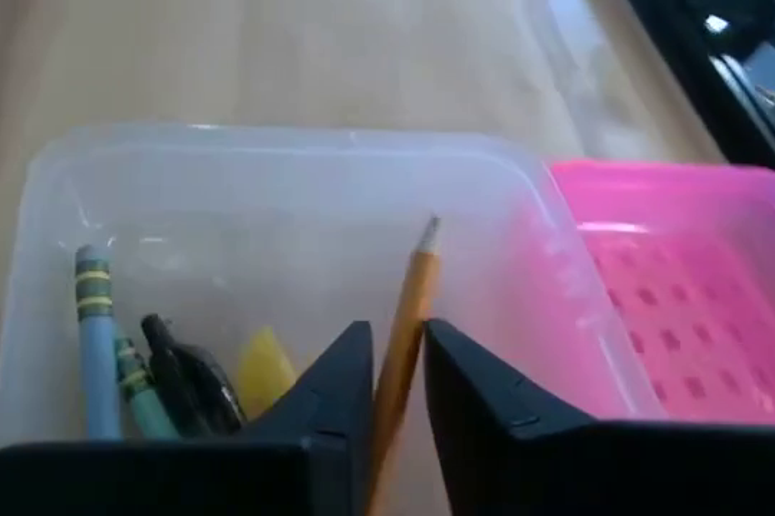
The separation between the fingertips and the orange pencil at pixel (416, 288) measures 13 mm.
